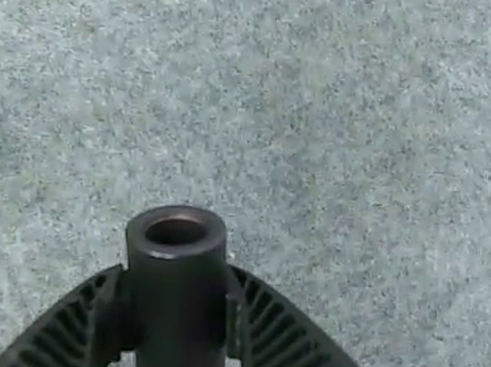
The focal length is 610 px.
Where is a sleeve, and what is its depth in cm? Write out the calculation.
Position in the image: (177, 333)
Edge pixels: (129, 303), (225, 303)
Size in the image = 225 - 129 = 96 px
Real size: about 2.0 cm
Depth = focal length * real size / size in the image = 610 * 2.0 / 96 = 12.7 cm
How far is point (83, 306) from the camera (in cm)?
11.7
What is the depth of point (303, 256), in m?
0.273
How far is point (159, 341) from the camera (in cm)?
12.7
